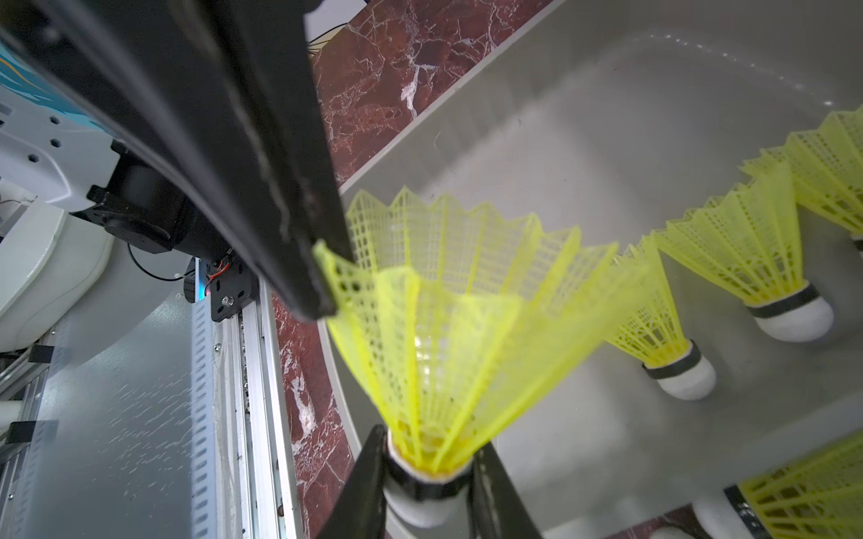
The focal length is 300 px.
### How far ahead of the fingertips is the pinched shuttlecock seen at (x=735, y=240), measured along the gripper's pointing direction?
0.074 m

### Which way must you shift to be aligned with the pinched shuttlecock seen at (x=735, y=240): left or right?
right

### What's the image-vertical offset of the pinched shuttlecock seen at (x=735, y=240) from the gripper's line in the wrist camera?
up 0.033 m

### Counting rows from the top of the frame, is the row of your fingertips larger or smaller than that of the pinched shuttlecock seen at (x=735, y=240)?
larger

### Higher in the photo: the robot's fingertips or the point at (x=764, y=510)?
the robot's fingertips

